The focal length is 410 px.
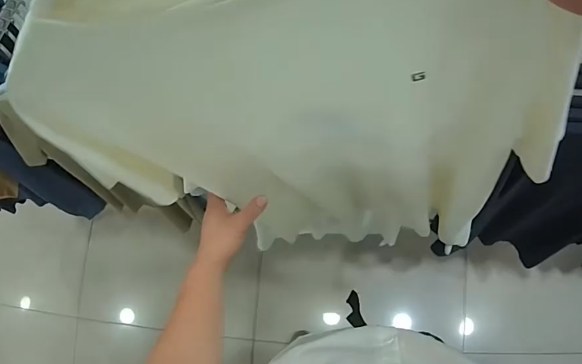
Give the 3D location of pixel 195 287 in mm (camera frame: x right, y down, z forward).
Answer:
(-123, 131, 495)

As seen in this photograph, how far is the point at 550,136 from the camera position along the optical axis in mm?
315

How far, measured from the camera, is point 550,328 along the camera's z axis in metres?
1.288

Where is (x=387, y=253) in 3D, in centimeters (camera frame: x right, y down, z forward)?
(34.5, 24.8, 140.5)

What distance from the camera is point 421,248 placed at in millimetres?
1312

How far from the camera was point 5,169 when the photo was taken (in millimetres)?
900

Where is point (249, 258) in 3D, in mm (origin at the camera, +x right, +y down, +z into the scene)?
(-145, 267, 1401)

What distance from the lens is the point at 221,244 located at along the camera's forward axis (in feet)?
1.696

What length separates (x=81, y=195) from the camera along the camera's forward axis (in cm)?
106.8

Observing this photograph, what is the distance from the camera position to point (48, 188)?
100.3cm

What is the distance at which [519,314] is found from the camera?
133.0cm

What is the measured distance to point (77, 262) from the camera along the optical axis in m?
1.511
